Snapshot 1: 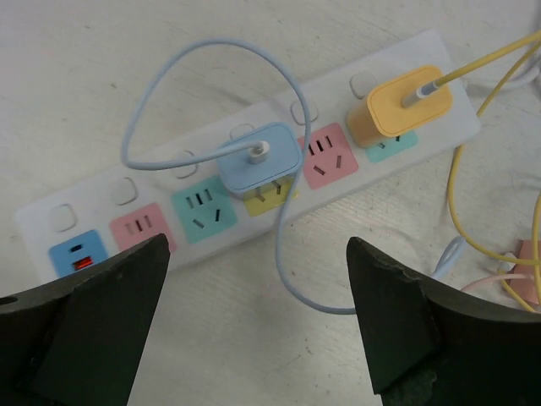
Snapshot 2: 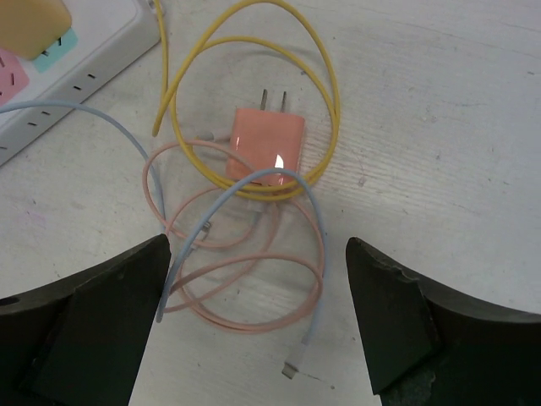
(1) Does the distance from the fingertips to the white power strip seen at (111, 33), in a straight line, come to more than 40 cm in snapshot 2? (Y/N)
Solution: N
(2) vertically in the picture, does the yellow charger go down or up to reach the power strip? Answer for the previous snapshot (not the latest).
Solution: down
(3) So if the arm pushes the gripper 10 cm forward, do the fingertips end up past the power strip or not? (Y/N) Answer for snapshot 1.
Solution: Y
